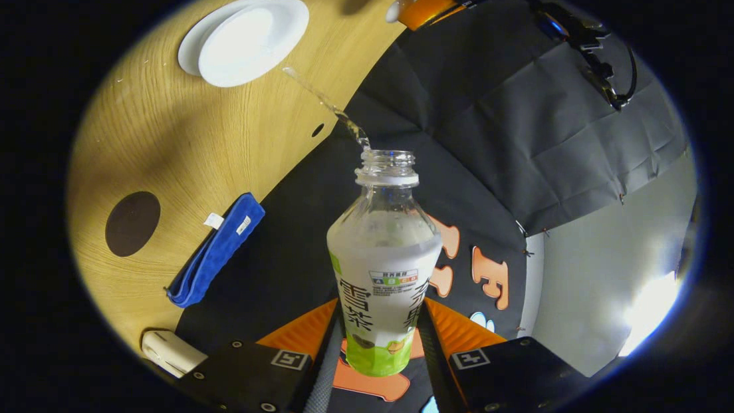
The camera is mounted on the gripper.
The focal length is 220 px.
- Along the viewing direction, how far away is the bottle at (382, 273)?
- About 8.8 centimeters
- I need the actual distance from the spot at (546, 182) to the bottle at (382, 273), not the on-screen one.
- About 130.3 centimeters
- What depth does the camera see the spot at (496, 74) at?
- About 61.5 centimeters
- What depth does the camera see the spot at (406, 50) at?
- About 61.2 centimeters
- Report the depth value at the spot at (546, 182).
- About 89.2 centimeters
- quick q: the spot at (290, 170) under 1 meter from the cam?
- Yes
